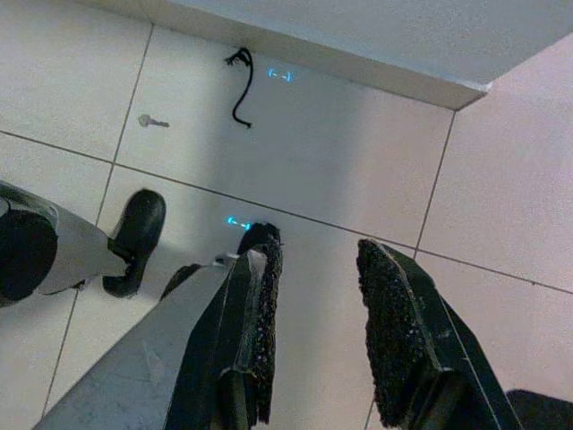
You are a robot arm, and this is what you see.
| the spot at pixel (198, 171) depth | 653 millimeters |
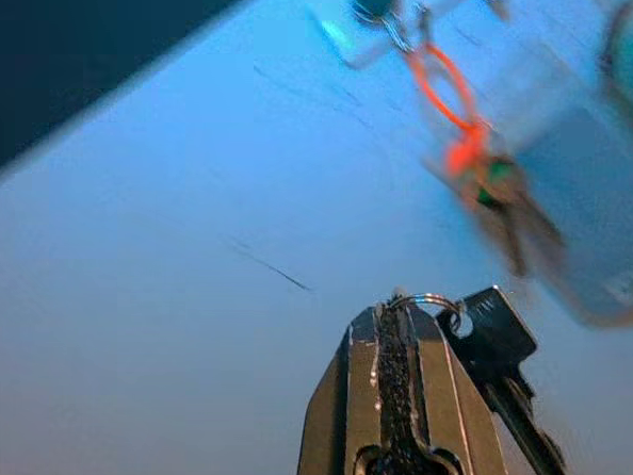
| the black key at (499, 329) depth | 97 millimeters |
